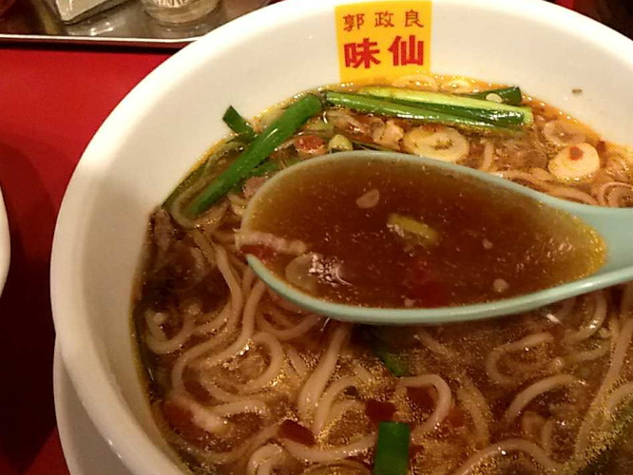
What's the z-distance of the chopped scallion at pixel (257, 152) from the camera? 10.9 inches
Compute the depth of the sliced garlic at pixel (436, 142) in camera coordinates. 11.4 inches
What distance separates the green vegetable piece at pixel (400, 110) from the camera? 11.5 inches
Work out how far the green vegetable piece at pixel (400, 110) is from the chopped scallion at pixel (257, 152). 1.6 inches
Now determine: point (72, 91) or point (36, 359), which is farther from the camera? point (72, 91)
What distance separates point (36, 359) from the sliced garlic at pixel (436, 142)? 4.7 inches
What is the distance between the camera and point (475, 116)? 11.4 inches
